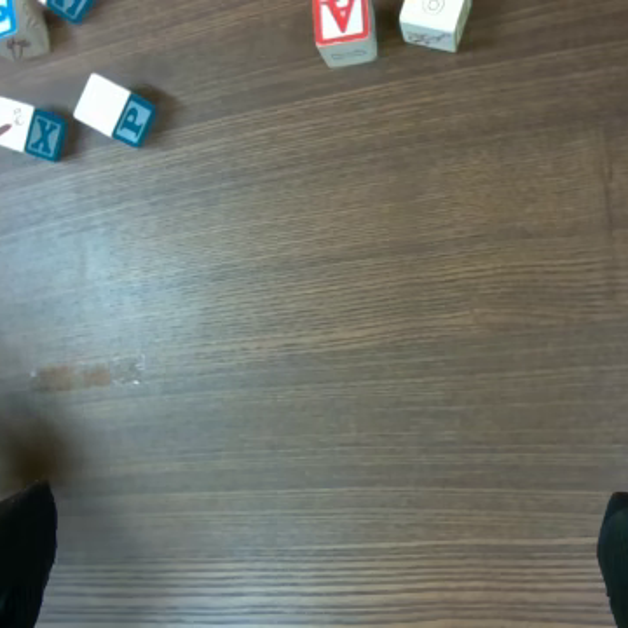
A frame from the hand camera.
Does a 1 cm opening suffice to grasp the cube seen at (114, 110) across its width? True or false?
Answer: False
